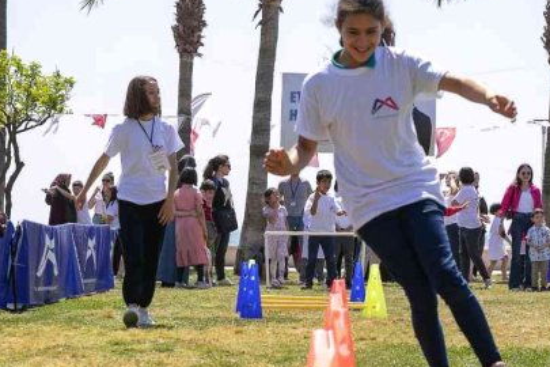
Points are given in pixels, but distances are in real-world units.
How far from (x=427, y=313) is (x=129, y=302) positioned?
4509mm

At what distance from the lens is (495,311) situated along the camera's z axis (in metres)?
12.2

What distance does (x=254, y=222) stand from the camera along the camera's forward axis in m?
23.6

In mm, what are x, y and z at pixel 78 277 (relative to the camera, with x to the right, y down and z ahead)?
(-2441, 1174, 15180)

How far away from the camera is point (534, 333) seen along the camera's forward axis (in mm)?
9273

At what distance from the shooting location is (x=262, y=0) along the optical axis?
977 inches

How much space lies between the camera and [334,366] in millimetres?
3385

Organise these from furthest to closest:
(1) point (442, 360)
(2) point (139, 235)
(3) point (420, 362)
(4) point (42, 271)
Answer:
(4) point (42, 271), (2) point (139, 235), (3) point (420, 362), (1) point (442, 360)

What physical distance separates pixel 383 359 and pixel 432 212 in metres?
2.16

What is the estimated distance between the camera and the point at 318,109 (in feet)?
17.5

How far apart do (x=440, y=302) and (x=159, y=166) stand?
17.8 ft

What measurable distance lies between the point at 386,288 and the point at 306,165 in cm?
1282

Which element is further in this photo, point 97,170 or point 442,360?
point 97,170

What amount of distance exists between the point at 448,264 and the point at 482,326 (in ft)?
1.00

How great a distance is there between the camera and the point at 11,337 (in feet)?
28.4

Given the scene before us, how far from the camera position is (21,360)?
692cm

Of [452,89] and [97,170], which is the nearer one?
[452,89]

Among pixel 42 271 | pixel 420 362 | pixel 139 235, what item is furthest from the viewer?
pixel 42 271

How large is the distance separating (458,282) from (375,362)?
2047 millimetres

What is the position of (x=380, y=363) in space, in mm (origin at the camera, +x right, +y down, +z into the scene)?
(612, 1040, 6975)

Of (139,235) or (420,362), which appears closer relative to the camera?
(420,362)

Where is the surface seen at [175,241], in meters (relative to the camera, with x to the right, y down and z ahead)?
(-1.45, 0.85, 17.86)

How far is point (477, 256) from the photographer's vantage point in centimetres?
1982
